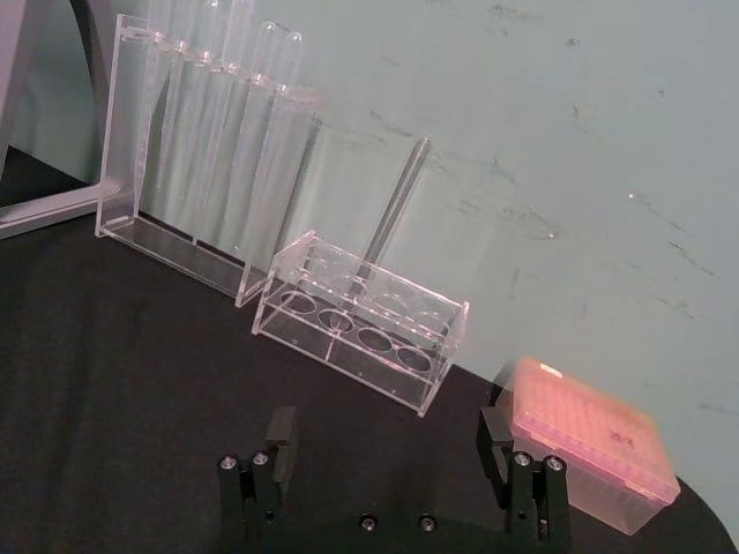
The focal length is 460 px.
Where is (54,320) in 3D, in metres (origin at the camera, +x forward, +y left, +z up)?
(0.307, 0.212, -0.029)

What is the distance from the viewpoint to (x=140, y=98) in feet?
1.246

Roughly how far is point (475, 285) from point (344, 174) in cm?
15.2

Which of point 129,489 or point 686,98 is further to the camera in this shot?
point 686,98

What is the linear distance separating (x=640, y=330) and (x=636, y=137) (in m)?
0.158

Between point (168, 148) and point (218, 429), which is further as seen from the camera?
point (168, 148)

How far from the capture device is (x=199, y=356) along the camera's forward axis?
0.326 m

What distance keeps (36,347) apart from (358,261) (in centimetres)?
24.8

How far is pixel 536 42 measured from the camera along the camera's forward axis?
12.79 inches

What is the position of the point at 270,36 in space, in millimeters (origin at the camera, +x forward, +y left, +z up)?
(370, 79, 198)

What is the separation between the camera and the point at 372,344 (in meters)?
0.401

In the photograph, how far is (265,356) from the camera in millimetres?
353

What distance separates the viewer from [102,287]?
35.1cm

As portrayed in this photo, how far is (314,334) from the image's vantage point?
15.37 inches

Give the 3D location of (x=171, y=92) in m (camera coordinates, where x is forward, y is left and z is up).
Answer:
(0.419, 0.181, 0.172)

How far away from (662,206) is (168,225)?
45.1 centimetres

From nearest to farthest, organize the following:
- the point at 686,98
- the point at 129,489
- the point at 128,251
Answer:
the point at 129,489
the point at 686,98
the point at 128,251

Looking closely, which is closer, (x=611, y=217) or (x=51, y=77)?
(x=611, y=217)

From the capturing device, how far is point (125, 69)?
35.6cm

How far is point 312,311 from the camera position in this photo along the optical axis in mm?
408

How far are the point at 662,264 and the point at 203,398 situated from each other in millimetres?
355

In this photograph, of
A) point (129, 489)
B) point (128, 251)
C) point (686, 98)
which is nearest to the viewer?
point (129, 489)

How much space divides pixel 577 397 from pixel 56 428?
360 millimetres
